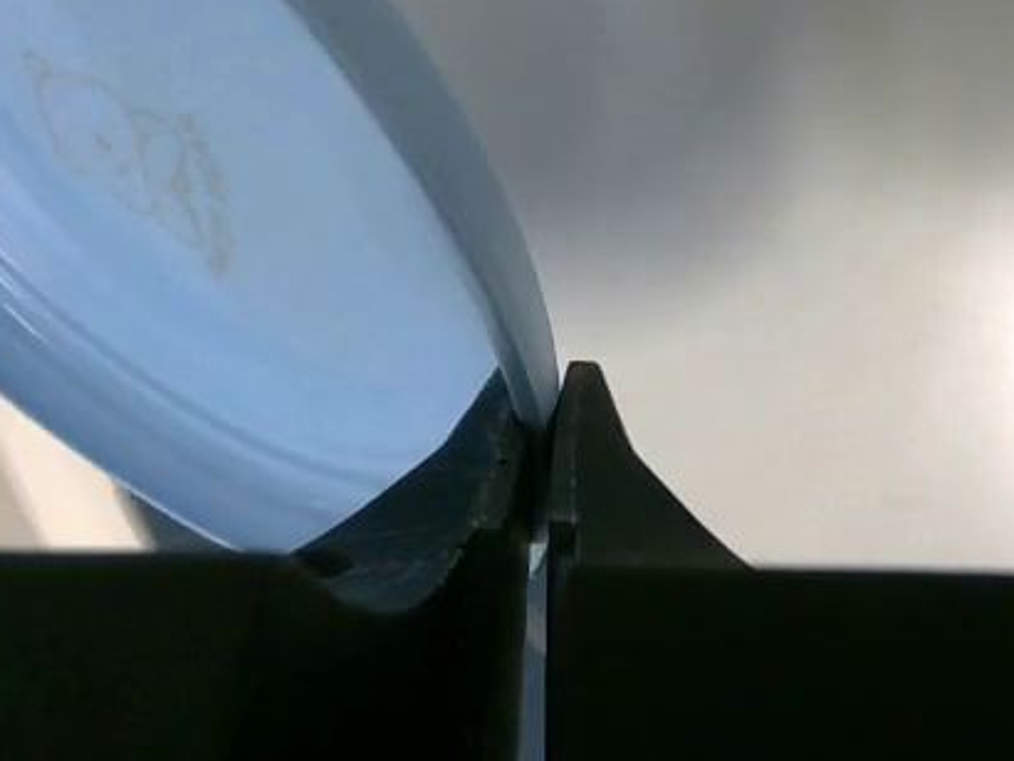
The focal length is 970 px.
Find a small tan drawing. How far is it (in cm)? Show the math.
Position in the image: (134, 154)
Edge pixels: (30, 70), (225, 209)
Apparent size = √((225 - 30)² + (209 - 70)²) = 239 px
Physical size ≈ 4.1 cm
Depth = focal length · physical size / apparent size = 970 · 4.1 / 239 = 16.6 cm
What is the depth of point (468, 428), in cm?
11.5
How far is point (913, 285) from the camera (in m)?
0.174
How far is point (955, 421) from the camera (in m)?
0.180
